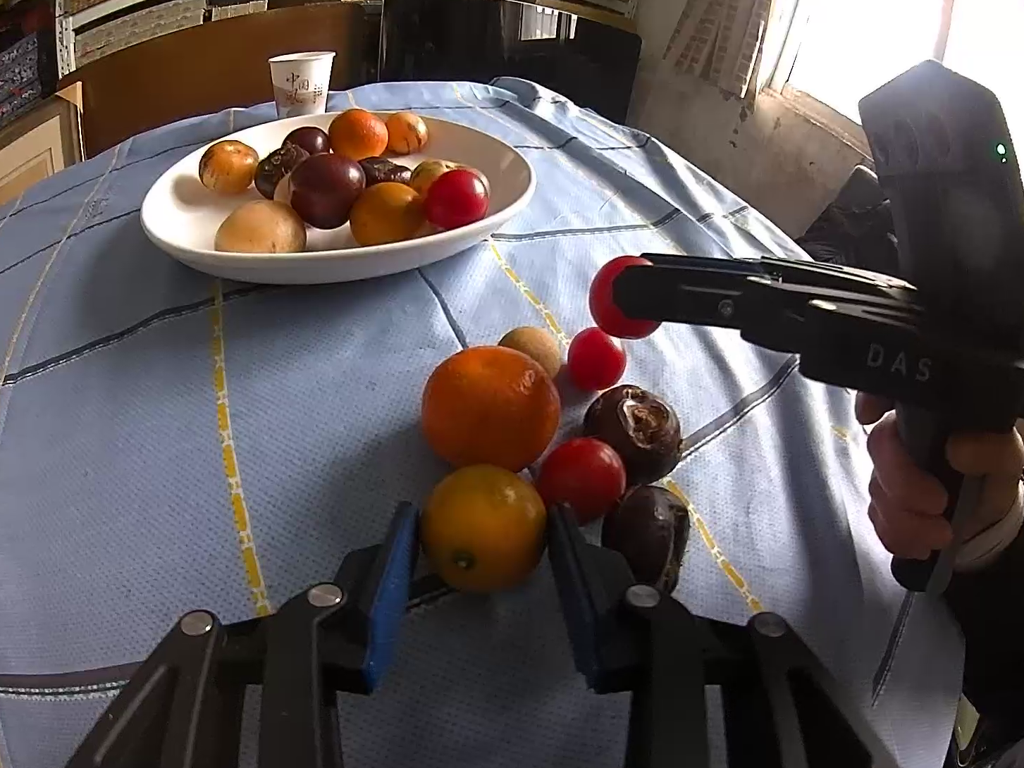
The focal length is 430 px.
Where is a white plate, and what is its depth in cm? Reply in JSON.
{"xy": [180, 215], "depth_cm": 20.4}
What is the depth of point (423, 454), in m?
0.155
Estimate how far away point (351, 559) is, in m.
0.092
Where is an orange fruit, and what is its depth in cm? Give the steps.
Location: (490, 403)
Edges: (422, 402), (558, 412)
Apparent size = sqrt((558 - 422)^2 + (412 - 402)^2) = 136 px
True size ≈ 4.3 cm
Distance from the camera = focal length * true size / apparent size = 430 * 4.3 / 136 = 13.6 cm
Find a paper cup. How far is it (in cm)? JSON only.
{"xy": [302, 75], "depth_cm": 31.5}
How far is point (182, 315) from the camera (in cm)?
17.6
